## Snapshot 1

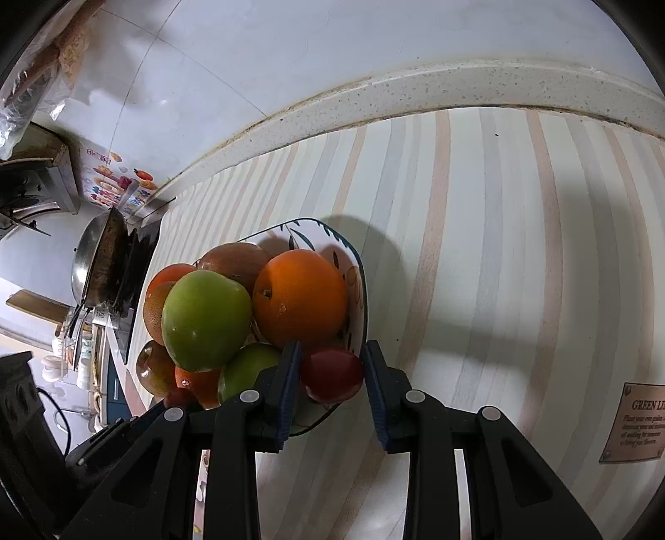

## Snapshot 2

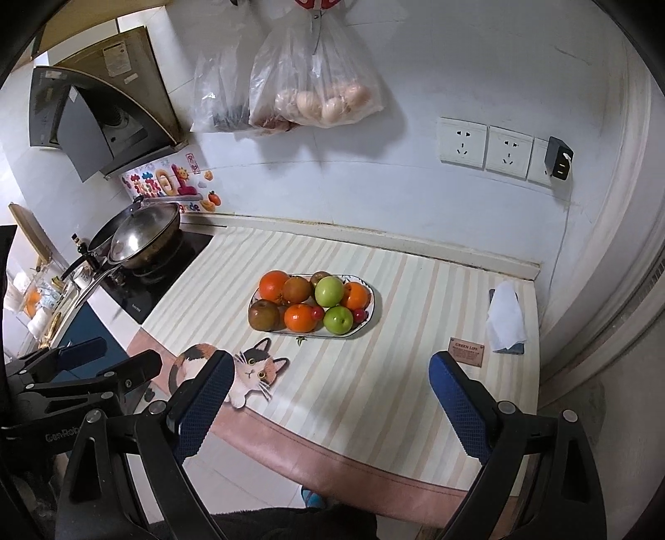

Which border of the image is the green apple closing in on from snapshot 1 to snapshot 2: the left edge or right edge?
Right edge
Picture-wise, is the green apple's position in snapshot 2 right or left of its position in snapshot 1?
Right
